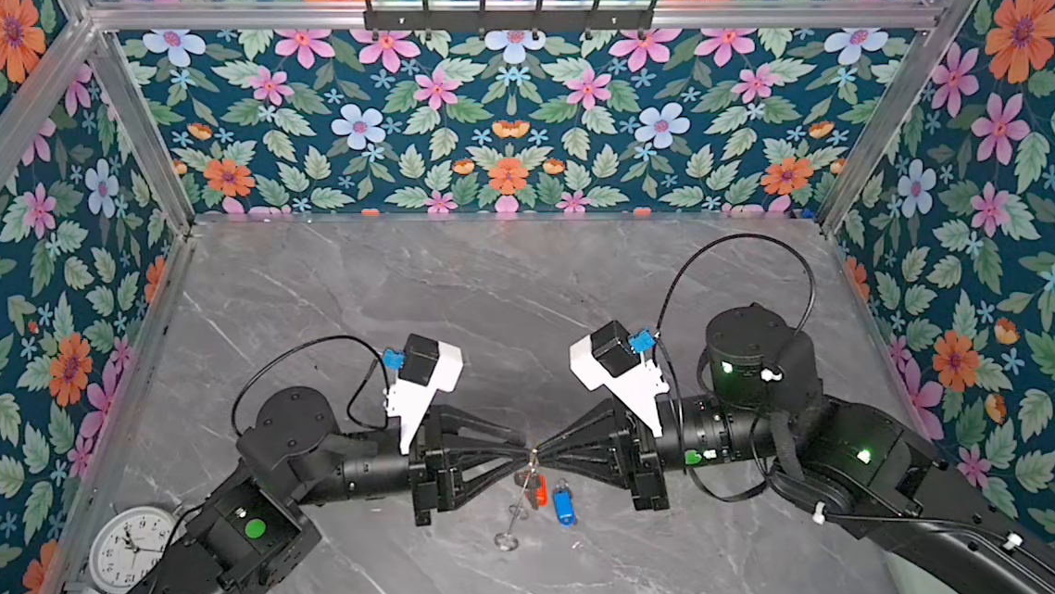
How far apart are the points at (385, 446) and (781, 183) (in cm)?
96.0
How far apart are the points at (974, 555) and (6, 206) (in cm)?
100.8
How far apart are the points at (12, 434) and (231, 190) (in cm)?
54.0
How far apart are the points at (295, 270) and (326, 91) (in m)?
0.305
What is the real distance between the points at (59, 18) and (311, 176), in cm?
42.9
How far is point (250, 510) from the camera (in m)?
0.543
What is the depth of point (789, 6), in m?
0.957
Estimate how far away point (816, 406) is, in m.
0.509
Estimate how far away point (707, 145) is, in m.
1.158
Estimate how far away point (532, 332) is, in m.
1.086
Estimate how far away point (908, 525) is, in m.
0.452
